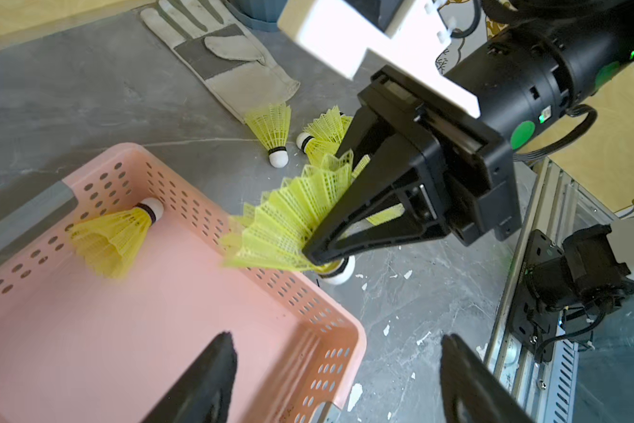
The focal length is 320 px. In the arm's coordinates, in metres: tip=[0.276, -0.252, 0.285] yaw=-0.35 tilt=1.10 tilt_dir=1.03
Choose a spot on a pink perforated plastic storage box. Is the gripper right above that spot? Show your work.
Pink perforated plastic storage box: at (26, 361)
Spot straight below the gripper: (232, 386)
Offset right in the picture ≈ -0.172 m
Offset up in the picture ≈ 0.014 m
Picture right, in the arm's axes = (cos(yaw), sin(yaw)) = (cos(-0.35), sin(-0.35)) = (0.939, -0.343)
Picture up, in the arm's axes = (-sin(yaw), cos(yaw)) = (0.343, 0.939)
Move = offset right × picture right + offset up × picture up = -0.172 × (0.939, -0.343) + 0.014 × (0.343, 0.939) = (-0.157, 0.072) m
New position = tip + move = (0.276, -0.252) + (-0.157, 0.072) = (0.119, -0.180) m
Length of the move = √((-0.157)² + 0.072²) = 0.173 m
Lined up (within 0.02 m)? 0.173 ≥ 0.02, so no
